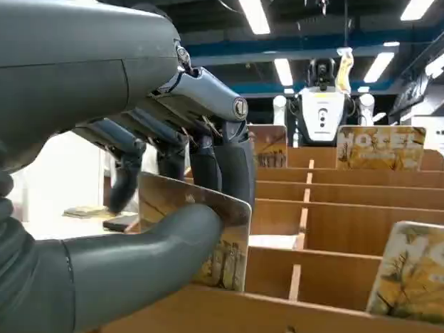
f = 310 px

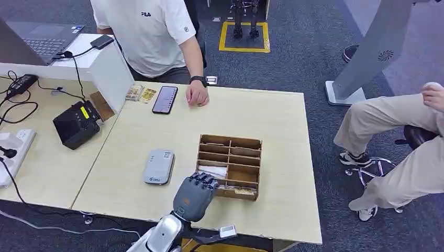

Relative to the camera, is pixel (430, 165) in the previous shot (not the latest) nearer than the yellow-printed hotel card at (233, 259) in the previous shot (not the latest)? no
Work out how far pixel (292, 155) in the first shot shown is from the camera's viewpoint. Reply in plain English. 23.4 centimeters.
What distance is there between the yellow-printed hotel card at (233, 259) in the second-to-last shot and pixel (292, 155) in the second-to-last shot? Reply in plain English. 13.4 centimeters
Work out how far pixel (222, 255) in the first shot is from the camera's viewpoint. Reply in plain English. 11.8 centimeters from the camera.
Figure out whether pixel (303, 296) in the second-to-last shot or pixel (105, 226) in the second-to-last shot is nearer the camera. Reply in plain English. Pixel (303, 296) in the second-to-last shot, by the look of it.
